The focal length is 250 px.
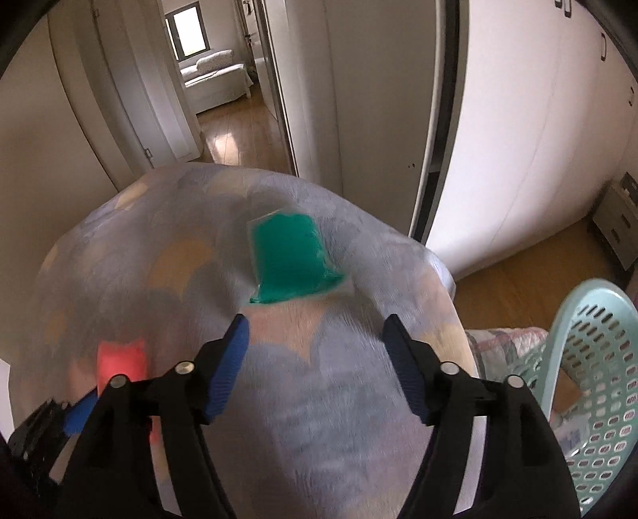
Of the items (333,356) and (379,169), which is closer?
(333,356)

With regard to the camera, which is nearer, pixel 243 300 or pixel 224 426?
pixel 224 426

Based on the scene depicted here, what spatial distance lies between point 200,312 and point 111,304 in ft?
0.313

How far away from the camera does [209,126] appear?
2402 mm

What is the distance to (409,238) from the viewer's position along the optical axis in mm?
154

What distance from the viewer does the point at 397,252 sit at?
14.3 centimetres

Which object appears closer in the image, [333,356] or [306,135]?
[333,356]

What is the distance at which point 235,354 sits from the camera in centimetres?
9.0

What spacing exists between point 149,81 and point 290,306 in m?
2.197

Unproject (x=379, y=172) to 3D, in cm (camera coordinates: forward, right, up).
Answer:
(62.7, 16.6, 23.5)

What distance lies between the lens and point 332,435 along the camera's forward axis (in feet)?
0.299

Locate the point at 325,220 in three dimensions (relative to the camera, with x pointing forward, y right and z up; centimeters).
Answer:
(16.1, 0.4, 2.5)

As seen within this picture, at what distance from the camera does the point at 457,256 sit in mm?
671

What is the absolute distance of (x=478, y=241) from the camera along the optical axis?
0.646 metres

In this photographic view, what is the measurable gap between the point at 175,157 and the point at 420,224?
217.8 cm

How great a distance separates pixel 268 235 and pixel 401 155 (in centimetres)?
45.7

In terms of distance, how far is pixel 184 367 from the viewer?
70mm
